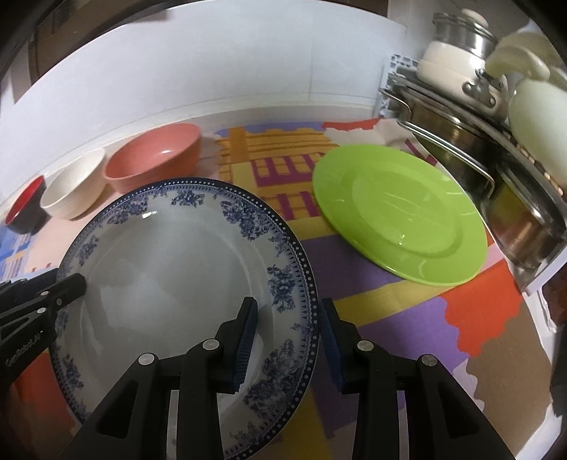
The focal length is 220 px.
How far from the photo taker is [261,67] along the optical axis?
0.27 m

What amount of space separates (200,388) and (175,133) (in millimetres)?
290

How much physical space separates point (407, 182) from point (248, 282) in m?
0.24

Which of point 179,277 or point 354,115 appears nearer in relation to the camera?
point 179,277

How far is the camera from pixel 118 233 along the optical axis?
0.466ft

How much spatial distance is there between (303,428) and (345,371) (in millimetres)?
76

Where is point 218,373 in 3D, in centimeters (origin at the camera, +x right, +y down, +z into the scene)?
(-2.2, 4.6, 5.9)

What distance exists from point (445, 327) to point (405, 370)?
117 mm

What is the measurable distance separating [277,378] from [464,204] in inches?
11.16

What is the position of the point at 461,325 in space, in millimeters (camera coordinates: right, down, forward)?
(151, 78, 129)

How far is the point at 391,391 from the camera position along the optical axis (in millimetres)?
46

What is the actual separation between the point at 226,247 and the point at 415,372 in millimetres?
122

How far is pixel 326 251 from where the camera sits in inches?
7.10

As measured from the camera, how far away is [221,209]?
0.487 ft

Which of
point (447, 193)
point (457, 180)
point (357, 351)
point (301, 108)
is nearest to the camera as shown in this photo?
point (357, 351)

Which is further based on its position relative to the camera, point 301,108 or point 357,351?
point 301,108

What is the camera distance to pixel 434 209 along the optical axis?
21.9cm

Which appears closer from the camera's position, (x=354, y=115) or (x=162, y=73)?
(x=162, y=73)

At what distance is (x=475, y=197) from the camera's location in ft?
0.81

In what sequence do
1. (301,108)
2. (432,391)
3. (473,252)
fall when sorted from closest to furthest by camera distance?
(432,391) < (473,252) < (301,108)

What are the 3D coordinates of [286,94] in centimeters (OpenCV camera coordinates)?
(0.4, -22.6, 31.8)

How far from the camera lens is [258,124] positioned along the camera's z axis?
328 millimetres

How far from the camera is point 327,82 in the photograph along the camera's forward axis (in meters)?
0.31
